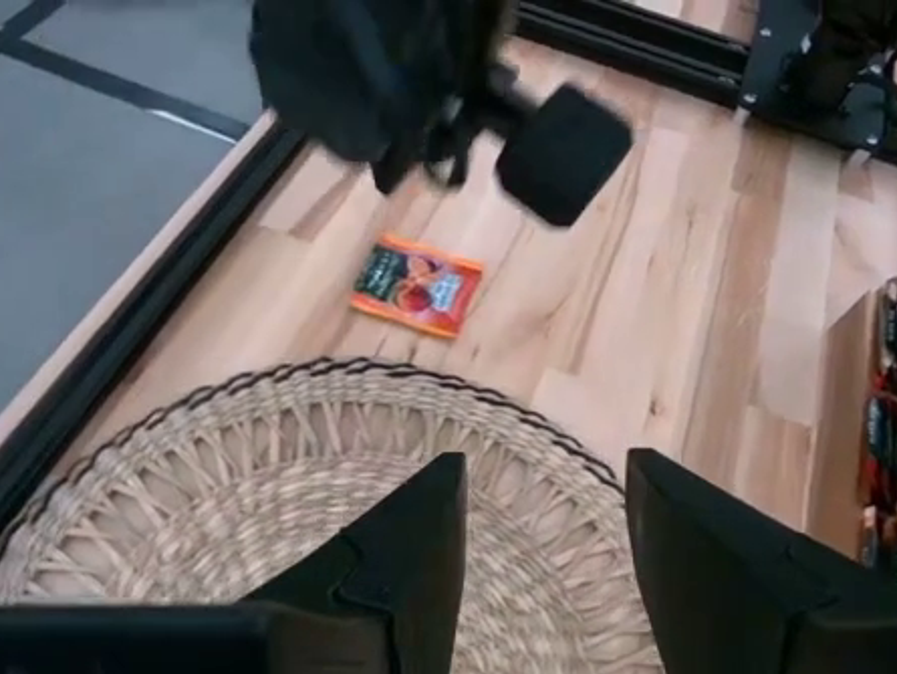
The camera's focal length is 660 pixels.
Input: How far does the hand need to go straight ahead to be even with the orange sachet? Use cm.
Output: 33.3 cm
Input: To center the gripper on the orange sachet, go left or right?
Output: Left
